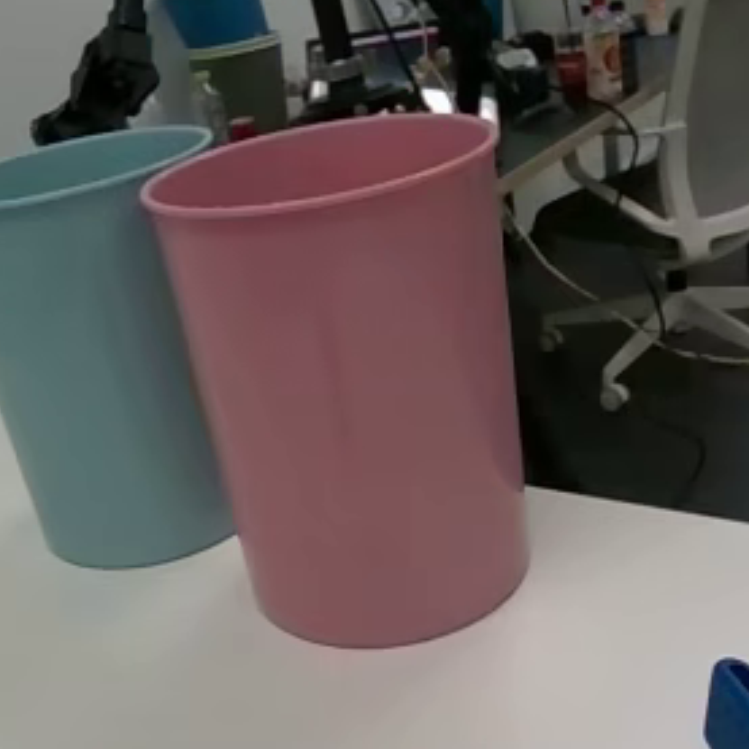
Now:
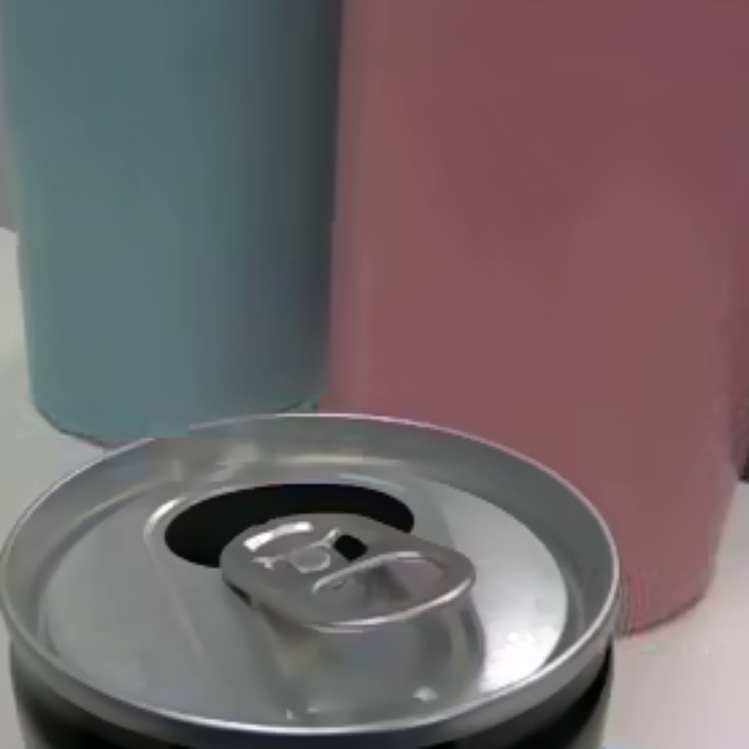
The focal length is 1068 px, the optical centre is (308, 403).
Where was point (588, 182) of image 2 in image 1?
[329, 360]
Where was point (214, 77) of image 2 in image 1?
[110, 308]
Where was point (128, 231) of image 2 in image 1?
[80, 419]
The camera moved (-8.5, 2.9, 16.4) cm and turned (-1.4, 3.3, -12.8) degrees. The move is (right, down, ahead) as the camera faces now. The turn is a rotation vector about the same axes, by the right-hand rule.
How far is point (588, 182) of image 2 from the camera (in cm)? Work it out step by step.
Match in image 1: (329, 360)
Lens distortion: small
With the camera's turn undone = (329, 360) rotated by (1.4, -3.3, 12.8) degrees = (280, 333)
Parallax in x = 280 - 588 = -308 px
Pixels from centre = 280 - 308 = -28 px
Depth = (focal length × move right - pixels from centre × move ahead) / parallax = (1068 × (-8.5) - (-28) × 16.4) / (-308) = (-9078 - (-459.2)) / (-308) = -8618.8 / (-308) = 28.0 cm
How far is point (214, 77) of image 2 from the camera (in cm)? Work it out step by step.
Match in image 1: (110, 308)
Lens distortion: small
With the camera's turn undone = (110, 308) rotated by (1.4, -3.3, 12.8) degrees = (75, 231)
Parallax in y = 231 - 77 = 154 px
Pixels from centre = 231 - 403 = -172 px
Depth = (focal length × move down - pixels from centre × move ahead) / parallax = (1068 × 2.9 - (-172) × 16.4) / 154 = (3097.2 - (-2820.8)) / 154 = 5918 / 154 = 38.4 cm
